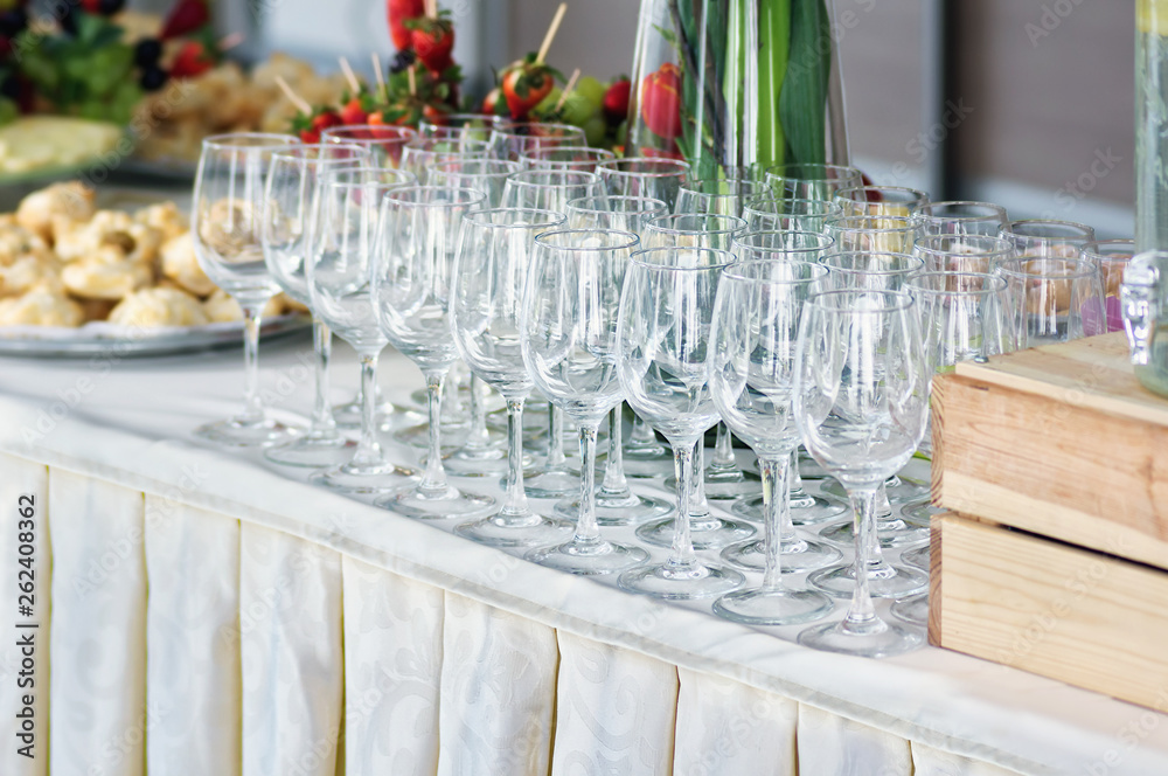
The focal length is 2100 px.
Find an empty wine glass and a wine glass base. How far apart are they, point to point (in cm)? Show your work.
Empty wine glass: pixel (765, 417), depth ~ 108.4 cm
Wine glass base: pixel (589, 558), depth ~ 117.3 cm
Difference in the image plane ~ 12.1 cm
Depth difference = 117.3 - 108.4 = 8.9 cm
Straight-line distance = sqrt(difference in the image plane**2 + depth difference**2) = sqrt(12.1**2 + 8.9**2) = 15.0 cm
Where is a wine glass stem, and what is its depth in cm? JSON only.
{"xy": [862, 554], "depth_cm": 107.4}
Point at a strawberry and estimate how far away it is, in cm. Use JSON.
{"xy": [662, 101], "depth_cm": 136.8}
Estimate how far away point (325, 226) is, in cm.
128.5
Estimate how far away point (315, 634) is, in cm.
126.4
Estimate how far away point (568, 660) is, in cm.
115.6
